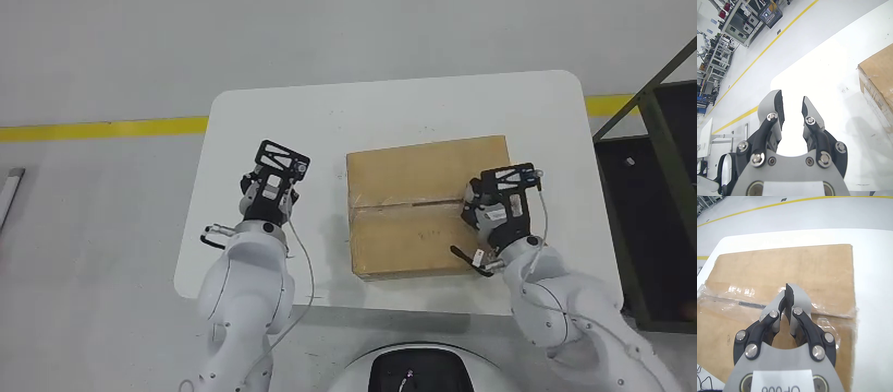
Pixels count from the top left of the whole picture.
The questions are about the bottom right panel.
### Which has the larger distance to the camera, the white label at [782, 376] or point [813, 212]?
point [813, 212]

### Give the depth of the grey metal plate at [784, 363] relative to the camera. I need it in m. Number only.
0.053

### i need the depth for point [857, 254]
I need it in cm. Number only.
30.8

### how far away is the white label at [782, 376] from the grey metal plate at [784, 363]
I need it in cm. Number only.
0.7

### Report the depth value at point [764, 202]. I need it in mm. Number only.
1775

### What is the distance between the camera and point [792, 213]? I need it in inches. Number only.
56.2

